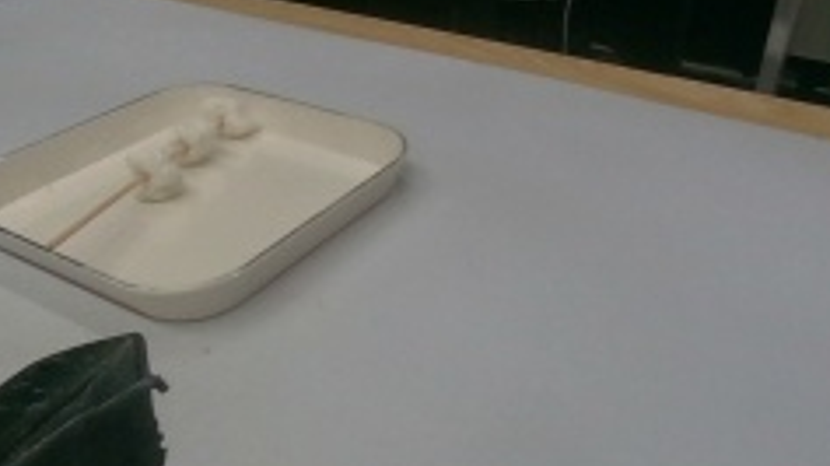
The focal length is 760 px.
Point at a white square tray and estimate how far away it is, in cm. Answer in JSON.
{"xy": [176, 257], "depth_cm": 29.7}
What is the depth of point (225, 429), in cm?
22.7
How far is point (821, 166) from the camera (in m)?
0.36
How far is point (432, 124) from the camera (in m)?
0.40
